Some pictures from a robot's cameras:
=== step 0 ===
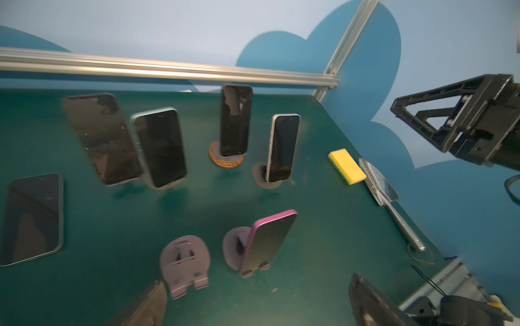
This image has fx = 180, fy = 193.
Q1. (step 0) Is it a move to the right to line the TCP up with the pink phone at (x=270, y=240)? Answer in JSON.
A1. {"answer": true}

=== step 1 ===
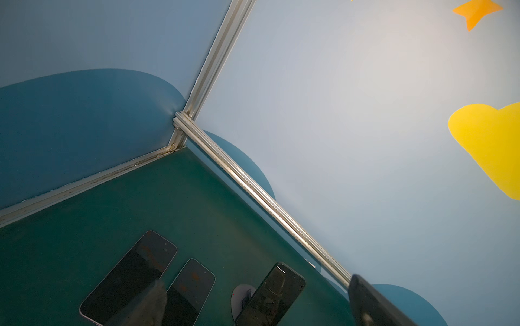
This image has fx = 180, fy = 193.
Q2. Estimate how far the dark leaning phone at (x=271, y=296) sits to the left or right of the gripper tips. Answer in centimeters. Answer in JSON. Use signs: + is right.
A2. {"right_cm": 3}

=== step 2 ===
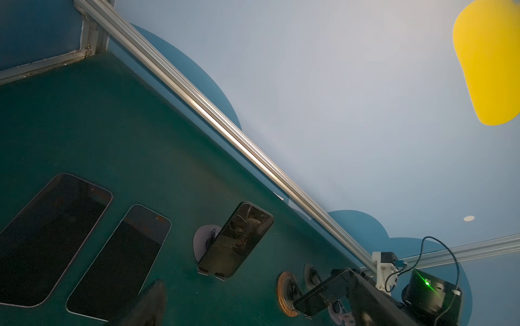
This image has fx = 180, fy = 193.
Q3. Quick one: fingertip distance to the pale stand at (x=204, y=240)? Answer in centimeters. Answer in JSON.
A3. {"answer_cm": 30}

